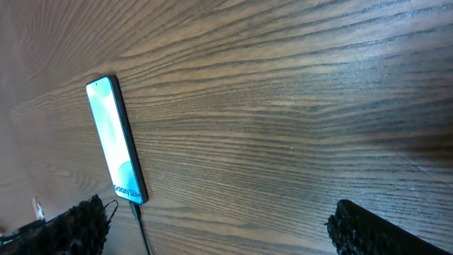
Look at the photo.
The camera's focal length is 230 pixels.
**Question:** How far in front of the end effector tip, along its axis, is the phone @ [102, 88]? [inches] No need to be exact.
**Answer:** ~7 inches

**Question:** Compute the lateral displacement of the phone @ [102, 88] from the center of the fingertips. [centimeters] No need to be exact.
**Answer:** left 14 centimeters

